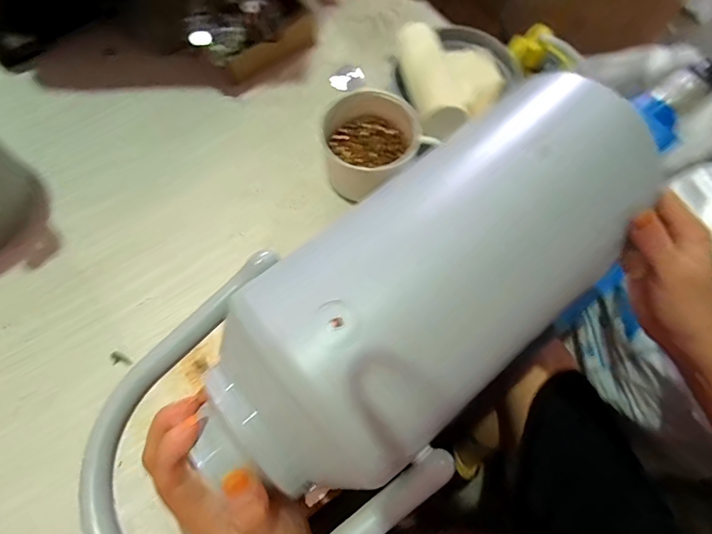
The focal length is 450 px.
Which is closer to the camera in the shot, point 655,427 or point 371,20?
point 655,427

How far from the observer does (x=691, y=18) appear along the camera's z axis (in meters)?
1.561

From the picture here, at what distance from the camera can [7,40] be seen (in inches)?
22.70

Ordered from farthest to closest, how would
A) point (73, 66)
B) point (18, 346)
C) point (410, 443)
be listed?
point (73, 66) → point (18, 346) → point (410, 443)

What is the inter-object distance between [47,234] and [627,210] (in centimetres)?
58.8

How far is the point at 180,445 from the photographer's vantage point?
25.2 centimetres

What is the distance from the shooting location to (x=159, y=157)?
1.931ft

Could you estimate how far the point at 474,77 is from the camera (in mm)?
529

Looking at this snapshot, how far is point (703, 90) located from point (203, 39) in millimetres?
532

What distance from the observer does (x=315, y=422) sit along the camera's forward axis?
0.745 feet

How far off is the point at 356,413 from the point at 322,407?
1.9cm

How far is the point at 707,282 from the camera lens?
317 mm

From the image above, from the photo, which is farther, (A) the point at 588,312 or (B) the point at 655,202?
(A) the point at 588,312

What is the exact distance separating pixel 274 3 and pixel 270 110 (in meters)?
0.127

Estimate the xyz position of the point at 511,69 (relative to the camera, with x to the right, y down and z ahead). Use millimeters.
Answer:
(198, -253, 574)

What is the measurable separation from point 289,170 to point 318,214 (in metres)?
0.083

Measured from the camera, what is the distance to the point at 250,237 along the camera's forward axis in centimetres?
53.0

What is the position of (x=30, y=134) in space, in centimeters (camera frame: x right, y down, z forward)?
(-40.7, -16.5, 56.0)

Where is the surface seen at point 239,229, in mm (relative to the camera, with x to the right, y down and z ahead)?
(-141, -45, 539)

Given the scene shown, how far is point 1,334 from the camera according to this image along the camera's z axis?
48.5 centimetres

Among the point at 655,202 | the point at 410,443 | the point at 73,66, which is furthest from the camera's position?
the point at 73,66

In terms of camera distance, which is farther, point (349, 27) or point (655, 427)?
point (349, 27)

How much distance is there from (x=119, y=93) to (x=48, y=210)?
7.40 inches
